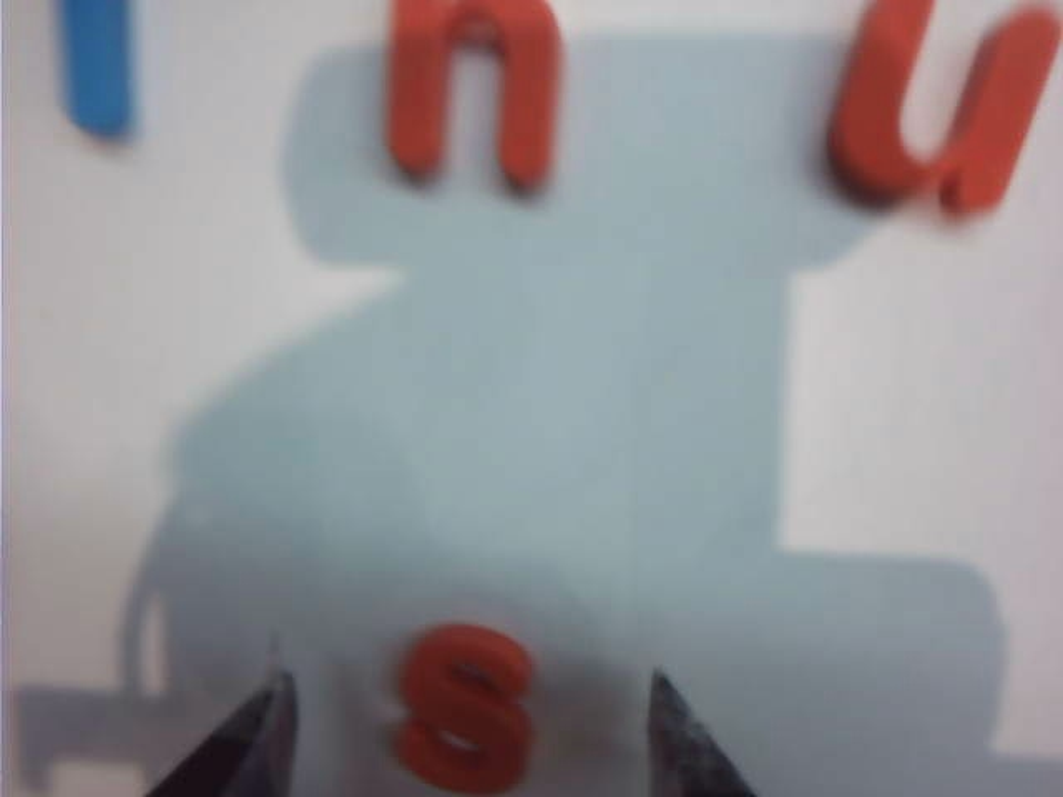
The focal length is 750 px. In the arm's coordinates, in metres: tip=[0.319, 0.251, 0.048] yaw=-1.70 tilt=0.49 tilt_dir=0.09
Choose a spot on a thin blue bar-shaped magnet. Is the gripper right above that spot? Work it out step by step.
Thin blue bar-shaped magnet: pixel (97, 65)
Going straight down, the gripper lands at: (489, 650)
Offset right in the image ≈ -0.053 m
Offset up in the image ≈ 0.080 m
Image right, in the arm's axes = (cos(yaw), sin(yaw)) = (cos(-1.70), sin(-1.70)) = (-0.129, -0.992)
Image up, in the arm's axes = (-sin(yaw), cos(yaw)) = (0.992, -0.129)
Move = offset right · image right + offset up · image up = -0.053 · (-0.129, -0.992) + 0.080 · (0.992, -0.129) = (0.086, 0.042) m
Goal = tip + move = (0.319, 0.251) + (0.086, 0.042) = (0.405, 0.293) m
Length of the move = √(0.086² + 0.042²) = 0.096 m
Lined up (within 0.02 m)? 0.096 ≥ 0.02, so no
